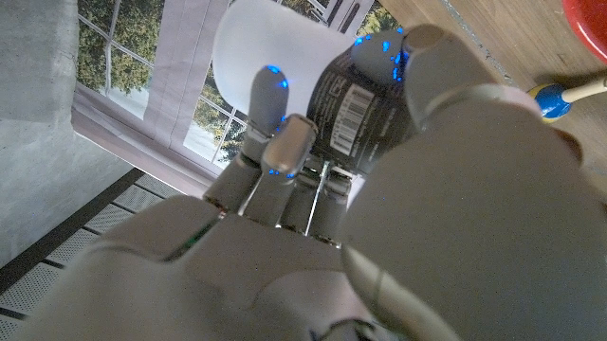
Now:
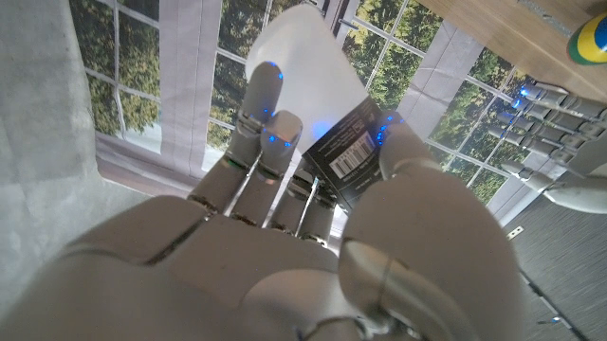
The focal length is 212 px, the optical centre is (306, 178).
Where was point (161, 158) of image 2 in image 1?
[143, 124]
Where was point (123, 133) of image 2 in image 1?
[107, 90]
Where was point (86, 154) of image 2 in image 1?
[62, 103]
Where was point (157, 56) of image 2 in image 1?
[159, 23]
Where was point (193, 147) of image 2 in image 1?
[179, 120]
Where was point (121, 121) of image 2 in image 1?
[107, 78]
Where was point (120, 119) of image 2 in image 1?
[107, 76]
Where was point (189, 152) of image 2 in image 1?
[173, 125]
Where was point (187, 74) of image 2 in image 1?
[186, 47]
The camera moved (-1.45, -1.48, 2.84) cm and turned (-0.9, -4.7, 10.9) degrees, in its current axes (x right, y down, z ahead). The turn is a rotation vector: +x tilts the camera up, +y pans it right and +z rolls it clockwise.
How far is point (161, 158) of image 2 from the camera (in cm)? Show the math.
Same point in image 1: (143, 124)
Lens distortion: small
With the camera's turn undone = (143, 124) rotated by (0.9, 4.7, -10.9) degrees = (162, 152)
Shift in y = 152 − 158 = -6 px, too small to triangulate
Depth ≈ 78.5 cm
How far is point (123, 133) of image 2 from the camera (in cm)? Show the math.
Same point in image 1: (107, 90)
Lens distortion: small, but non-square pixels can throw off triangulation
Depth ≈ 73.9 cm
